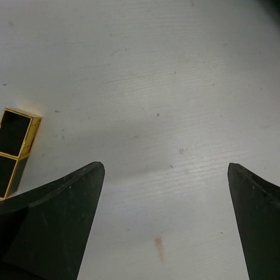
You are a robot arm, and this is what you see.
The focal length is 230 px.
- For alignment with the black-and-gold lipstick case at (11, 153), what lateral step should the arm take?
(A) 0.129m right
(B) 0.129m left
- B
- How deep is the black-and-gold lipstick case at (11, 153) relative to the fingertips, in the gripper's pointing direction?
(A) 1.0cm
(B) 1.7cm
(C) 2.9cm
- C
